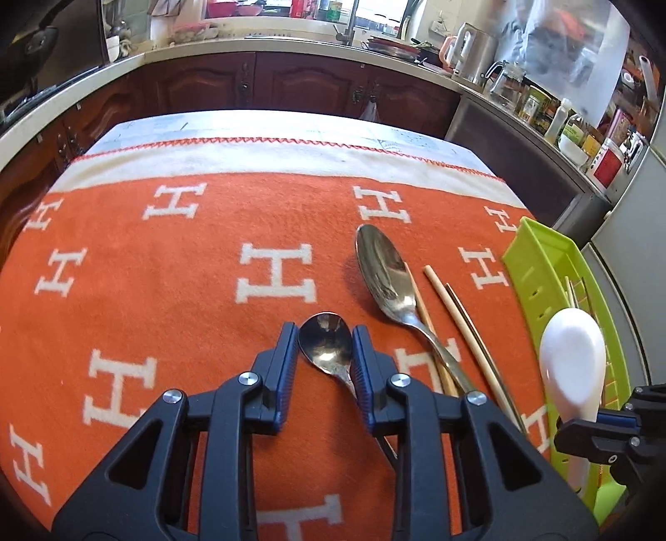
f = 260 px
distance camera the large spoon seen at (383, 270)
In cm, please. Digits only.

14.5

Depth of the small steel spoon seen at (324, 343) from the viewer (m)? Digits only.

0.127

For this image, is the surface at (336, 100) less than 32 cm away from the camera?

no

